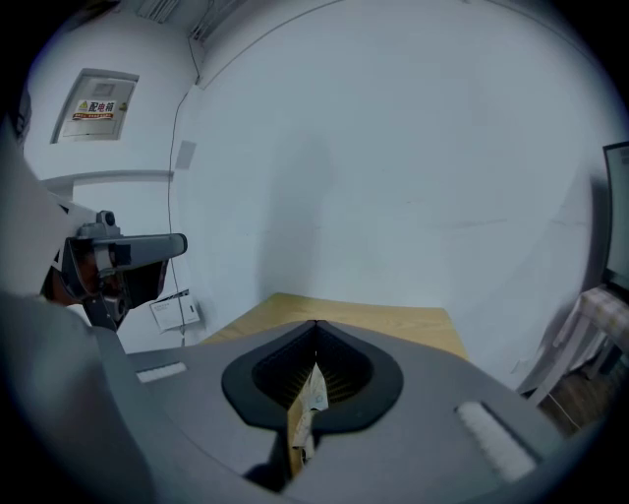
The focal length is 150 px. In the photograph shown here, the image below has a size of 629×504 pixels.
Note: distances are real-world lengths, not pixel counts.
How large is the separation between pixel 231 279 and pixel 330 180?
69.8 centimetres

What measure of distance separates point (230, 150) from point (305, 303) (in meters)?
0.762

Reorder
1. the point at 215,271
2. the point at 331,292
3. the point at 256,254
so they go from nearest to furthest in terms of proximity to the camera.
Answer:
the point at 331,292, the point at 256,254, the point at 215,271

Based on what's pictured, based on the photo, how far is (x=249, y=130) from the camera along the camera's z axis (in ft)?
1.656

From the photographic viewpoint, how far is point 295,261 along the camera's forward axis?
0.537m

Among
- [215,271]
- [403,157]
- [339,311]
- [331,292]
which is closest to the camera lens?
[403,157]

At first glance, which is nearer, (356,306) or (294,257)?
(356,306)

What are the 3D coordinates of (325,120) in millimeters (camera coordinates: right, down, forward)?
(28, -401, 378)

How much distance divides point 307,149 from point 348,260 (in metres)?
0.381

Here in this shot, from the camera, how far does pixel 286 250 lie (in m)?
0.544

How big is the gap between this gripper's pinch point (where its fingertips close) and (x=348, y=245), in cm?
35.7

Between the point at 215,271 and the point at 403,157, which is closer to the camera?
the point at 403,157

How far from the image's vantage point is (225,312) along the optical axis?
2.788 feet

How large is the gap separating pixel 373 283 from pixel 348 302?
0.109 meters

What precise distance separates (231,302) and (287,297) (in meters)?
0.472

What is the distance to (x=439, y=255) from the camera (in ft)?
1.100

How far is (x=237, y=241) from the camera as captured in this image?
658mm

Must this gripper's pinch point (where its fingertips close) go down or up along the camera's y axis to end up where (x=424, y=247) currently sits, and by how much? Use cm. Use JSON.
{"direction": "up", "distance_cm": 5.7}

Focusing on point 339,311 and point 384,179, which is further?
point 339,311

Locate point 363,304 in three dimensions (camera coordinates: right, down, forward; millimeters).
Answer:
(148, 177, 445)

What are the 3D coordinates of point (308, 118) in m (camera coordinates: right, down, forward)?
(-0.028, -0.431, 0.397)

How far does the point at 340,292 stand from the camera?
0.481 metres

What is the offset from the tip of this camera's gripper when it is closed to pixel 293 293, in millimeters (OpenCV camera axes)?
(-85, 125, 463)

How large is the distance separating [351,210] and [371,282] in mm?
224

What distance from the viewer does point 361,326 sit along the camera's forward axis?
1.134ft

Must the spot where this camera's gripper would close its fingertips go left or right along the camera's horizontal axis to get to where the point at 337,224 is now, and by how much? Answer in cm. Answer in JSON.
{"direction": "right", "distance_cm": 7.0}

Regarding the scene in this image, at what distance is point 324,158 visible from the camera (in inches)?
16.18
